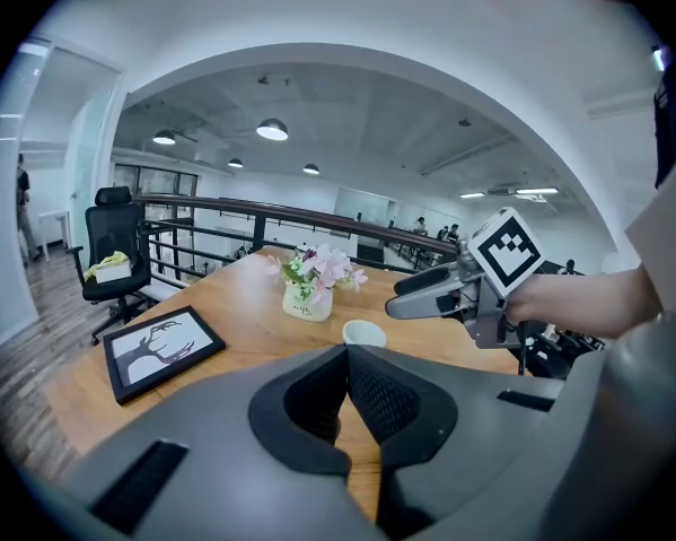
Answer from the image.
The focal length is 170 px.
Taking depth into account, the pale cup seen at (366, 333) and pixel (340, 194) are 586.3 cm apart.
Of pixel (291, 360) and the pale cup seen at (366, 333), the camera is farther from the pale cup seen at (366, 333).
Along the camera's viewing axis, pixel (270, 279) is 56.4 cm out.
Pixel (340, 194) appears at a camera distance of 550.8 cm.
In camera coordinates, pixel (414, 217) has a depth of 537.1 cm.
Relative to the camera, pixel (455, 368) sits at a depth of 6.2 cm.
